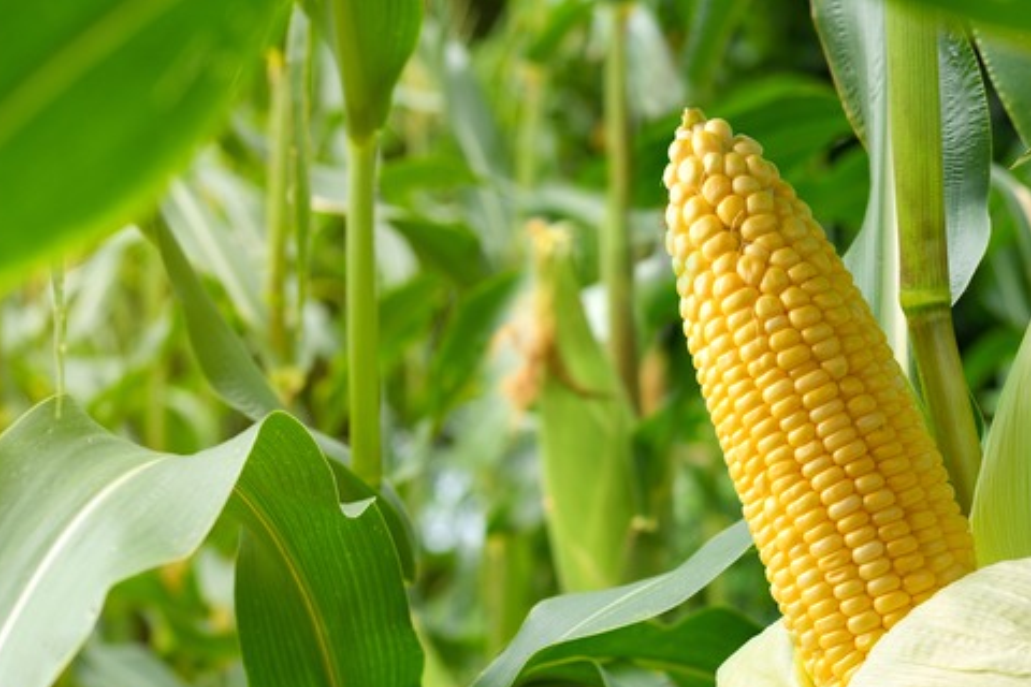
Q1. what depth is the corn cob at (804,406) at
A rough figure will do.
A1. 657mm

